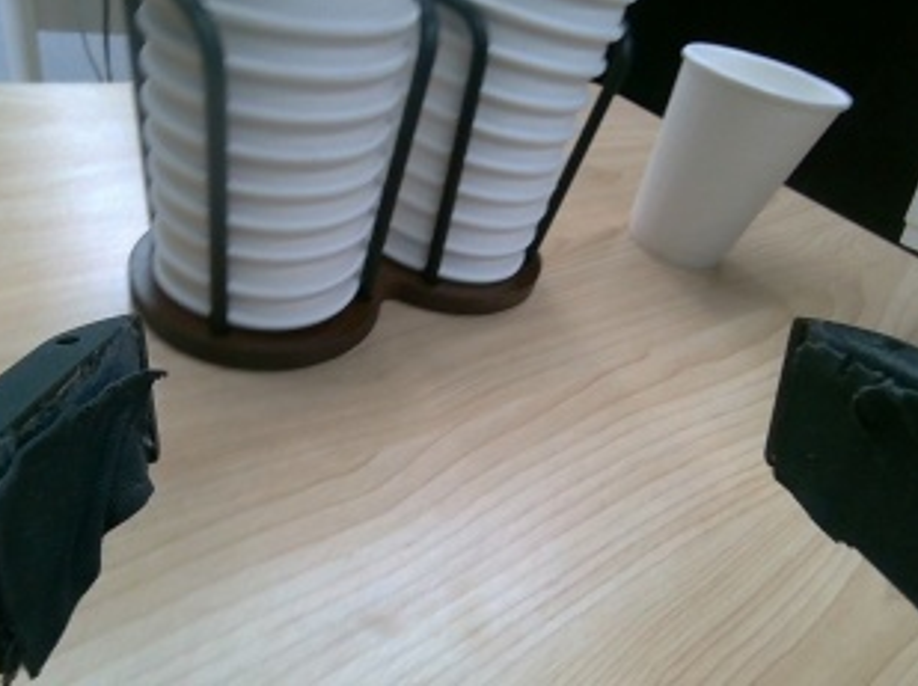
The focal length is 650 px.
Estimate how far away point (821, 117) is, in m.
0.325
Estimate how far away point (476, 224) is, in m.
0.283
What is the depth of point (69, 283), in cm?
26.5
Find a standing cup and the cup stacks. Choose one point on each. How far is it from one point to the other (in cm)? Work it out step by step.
Standing cup: pixel (723, 152), depth ≈ 34.3 cm
Cup stacks: pixel (357, 138), depth ≈ 21.1 cm
Gap in the image plane ≈ 19.0 cm
Depth gap = 34.3 − 21.1 = 13.2 cm
Total distance = √(gap in the image plane² + depth gap²) = √(19.0² + 13.2²) = 23.1 cm
